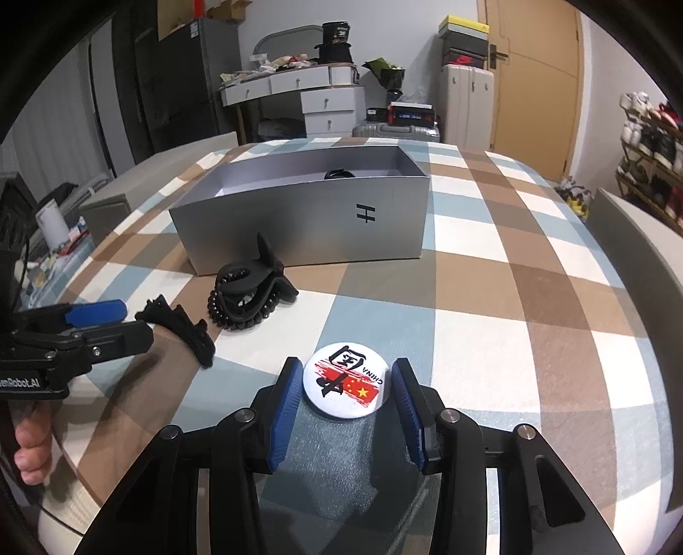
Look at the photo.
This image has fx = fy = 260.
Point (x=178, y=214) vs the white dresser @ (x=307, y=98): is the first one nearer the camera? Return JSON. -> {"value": true}
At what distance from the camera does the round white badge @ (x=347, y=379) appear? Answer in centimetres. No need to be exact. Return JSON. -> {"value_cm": 12}
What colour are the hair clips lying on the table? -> Black.
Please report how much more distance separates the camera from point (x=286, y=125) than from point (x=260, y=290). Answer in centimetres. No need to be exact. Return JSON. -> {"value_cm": 148}
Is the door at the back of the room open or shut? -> It's shut.
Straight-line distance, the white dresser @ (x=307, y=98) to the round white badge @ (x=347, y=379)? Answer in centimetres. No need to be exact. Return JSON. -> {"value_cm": 173}
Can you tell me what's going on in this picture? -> A gripper with two jaws is around a round badge on a table with a checked cloth, with hair accessories and a box nearby and furniture and shoes in the room behind.
